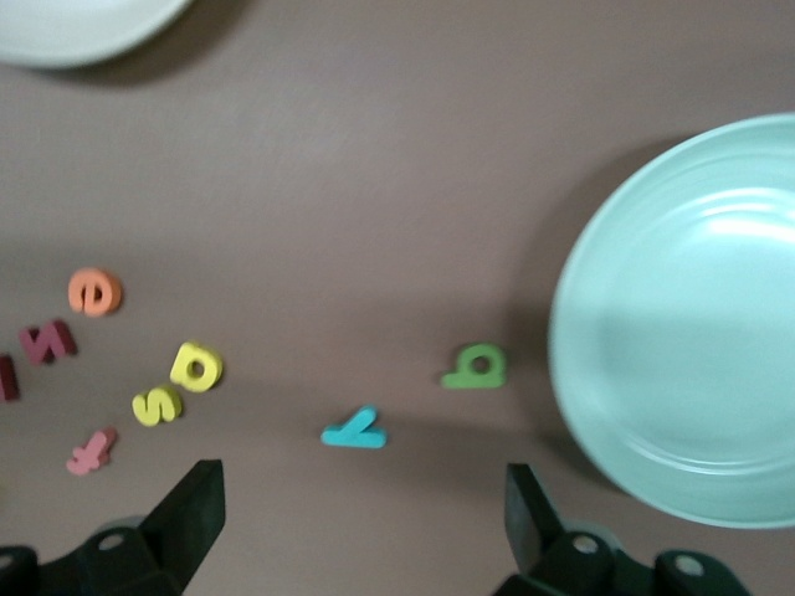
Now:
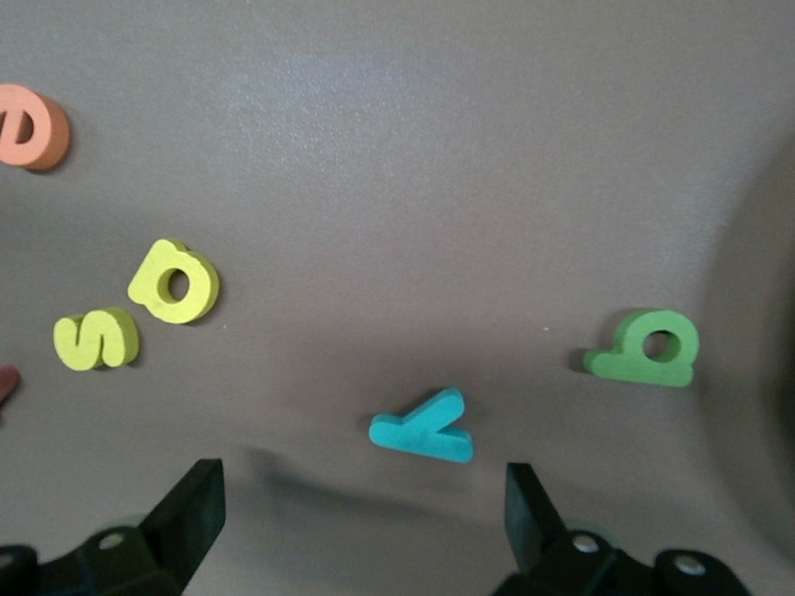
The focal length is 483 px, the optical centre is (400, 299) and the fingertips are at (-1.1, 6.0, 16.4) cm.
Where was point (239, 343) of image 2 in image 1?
[239, 396]
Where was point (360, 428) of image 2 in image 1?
[317, 436]
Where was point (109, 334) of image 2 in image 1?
[164, 402]
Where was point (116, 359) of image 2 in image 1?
[170, 416]
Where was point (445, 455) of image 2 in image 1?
[368, 444]
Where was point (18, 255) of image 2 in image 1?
[104, 364]
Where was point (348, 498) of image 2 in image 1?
[317, 479]
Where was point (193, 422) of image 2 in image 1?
[219, 447]
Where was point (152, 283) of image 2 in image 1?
[183, 369]
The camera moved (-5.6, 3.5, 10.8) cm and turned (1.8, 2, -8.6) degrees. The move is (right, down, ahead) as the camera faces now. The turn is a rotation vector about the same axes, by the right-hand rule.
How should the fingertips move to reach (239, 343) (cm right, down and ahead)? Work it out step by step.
Match in image 1: (239, 396)
Lens distortion: small
Without the rotation = (239, 396) rotated by (-1.8, -2, 8.6) degrees = (205, 386)
Disparity in y = 386 - 343 = 43 px
Pixels from centre = 386 - 299 = 87 px
Depth = (focal length * move down - pixels from centre * move ahead) / disparity = (483 * 3.5 - 87 * 10.8) / 43 = (1690.5 - 939.6) / 43 = 750.9 / 43 = 17.5 cm
Right of the camera = (x - centre x) * depth / focal length = (239 - 400) * 17.5 / 483 = -5.8 cm
Down from the camera = (y - centre y) * depth / focal length = (343 - 299) * 17.5 / 483 = 1.6 cm
Offset = (right, down, depth) - fingertips = (-5.8, 1.6, 17.5) - (-1.1, 6.0, 16.4) = (-4.7, -4.4, 1.1) cm
Is that point where the fingertips would close? no
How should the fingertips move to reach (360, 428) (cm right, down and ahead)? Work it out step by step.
Match in image 1: (317, 436)
Lens distortion: small
Without the rotation = (317, 436) rotated by (-1.8, -2, 8.6) degrees = (278, 438)
Disparity in x = 278 - 360 = -82 px
Pixels from centre = 278 - 400 = -122 px
Depth = (focal length * move right - pixels from centre * move ahead) / disparity = (483 * (-5.6) - (-122) * 10.8) / (-82) = (-2704.8 - (-1317.6)) / (-82) = -1387.2 / (-82) = 16.9 cm
Right of the camera = (x - centre x) * depth / focal length = (360 - 400) * 16.9 / 483 = -1.4 cm
Down from the camera = (y - centre y) * depth / focal length = (428 - 299) * 16.9 / 483 = 4.5 cm
Offset = (right, down, depth) - fingertips = (-1.4, 4.5, 16.9) - (-1.1, 6.0, 16.4) = (-0.3, -1.5, 0.5) cm
Is that point where the fingertips would close? maybe
